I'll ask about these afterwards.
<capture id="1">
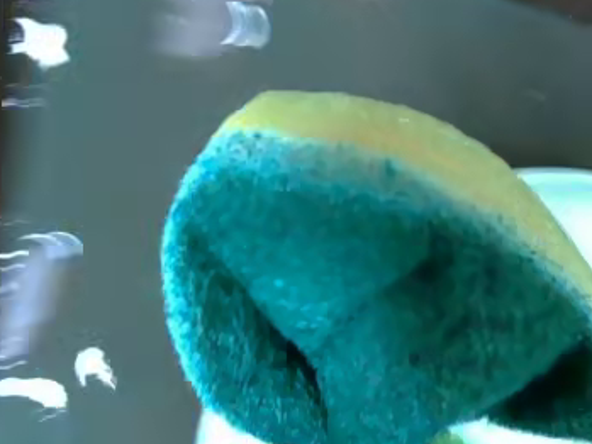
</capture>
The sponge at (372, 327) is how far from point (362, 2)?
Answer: Around 11 cm.
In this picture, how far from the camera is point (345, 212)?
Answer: It's about 6 cm away.
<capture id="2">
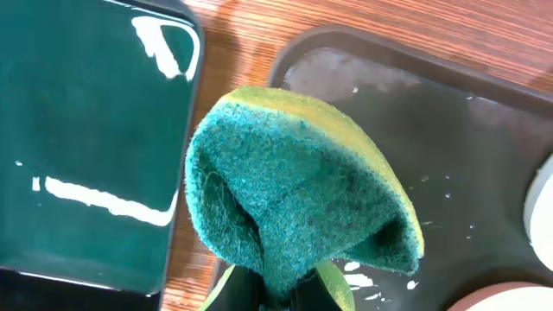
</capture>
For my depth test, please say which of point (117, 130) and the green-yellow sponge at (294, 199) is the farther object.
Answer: Point (117, 130), by depth.
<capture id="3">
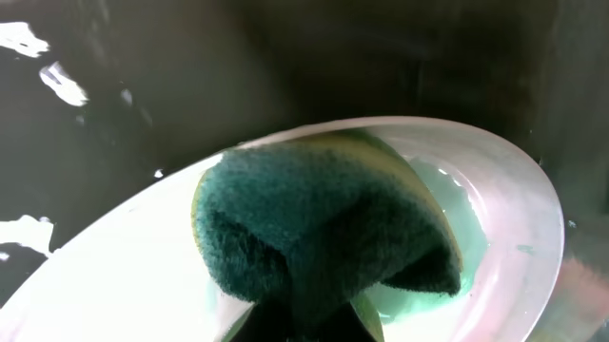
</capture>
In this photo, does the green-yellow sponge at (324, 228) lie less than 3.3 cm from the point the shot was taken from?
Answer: nope
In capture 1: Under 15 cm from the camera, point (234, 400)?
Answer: yep
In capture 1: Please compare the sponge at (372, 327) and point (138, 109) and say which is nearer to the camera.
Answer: The sponge at (372, 327) is nearer the lens.
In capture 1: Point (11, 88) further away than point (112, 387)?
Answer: nope
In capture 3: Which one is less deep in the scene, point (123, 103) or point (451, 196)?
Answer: Looks like point (123, 103).
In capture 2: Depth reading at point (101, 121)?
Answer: I'd say 22 cm.
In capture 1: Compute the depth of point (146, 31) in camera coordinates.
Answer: Maybe 15 cm.
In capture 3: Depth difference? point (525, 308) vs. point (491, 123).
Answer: Close to 5 cm.
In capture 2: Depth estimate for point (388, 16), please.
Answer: Point (388, 16) sits about 21 cm away.
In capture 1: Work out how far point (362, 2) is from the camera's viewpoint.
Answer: Around 15 cm.
